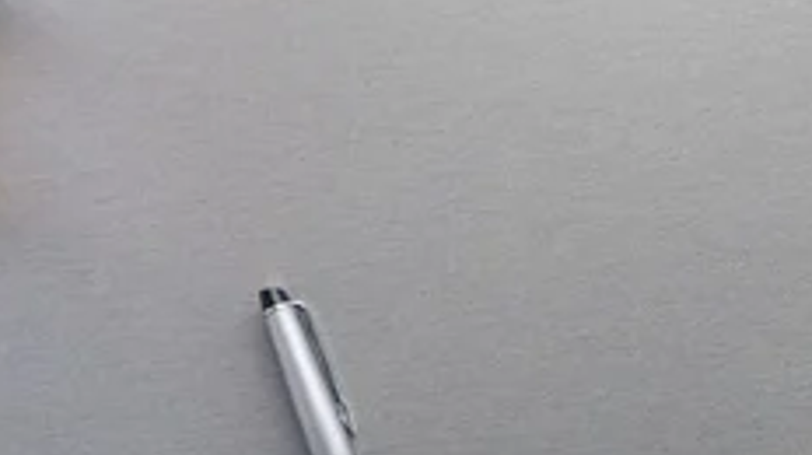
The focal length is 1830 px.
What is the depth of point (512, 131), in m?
0.564
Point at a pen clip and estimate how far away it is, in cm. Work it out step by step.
Position in the image: (327, 369)
Opposite edges: (299, 302), (355, 435)
Size in the image = sqrt((355 - 299)**2 + (435 - 302)**2) = 144 px
Real size ~ 4.3 cm
Distance from the camera = focal length * real size / size in the image = 1830 * 4.3 / 144 = 54.6 cm
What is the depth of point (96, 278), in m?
0.557
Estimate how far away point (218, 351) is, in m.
0.553
